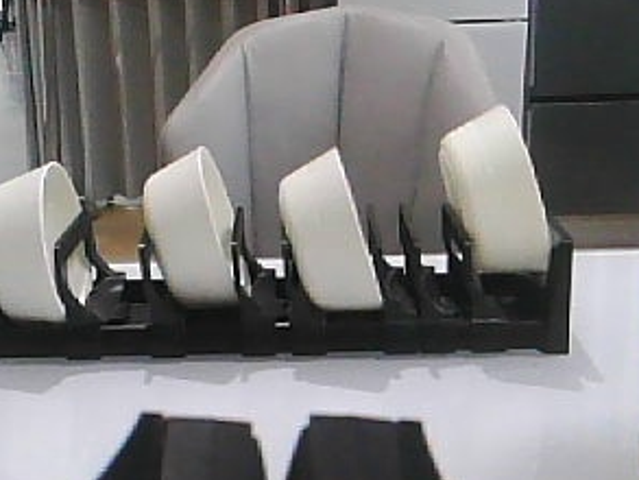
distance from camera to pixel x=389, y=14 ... 168.9 cm
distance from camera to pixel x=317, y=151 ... 169.7 cm
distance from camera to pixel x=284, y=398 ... 66.3 cm
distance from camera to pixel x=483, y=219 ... 71.5 cm
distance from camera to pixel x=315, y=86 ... 169.0 cm
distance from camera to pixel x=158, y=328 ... 71.8 cm
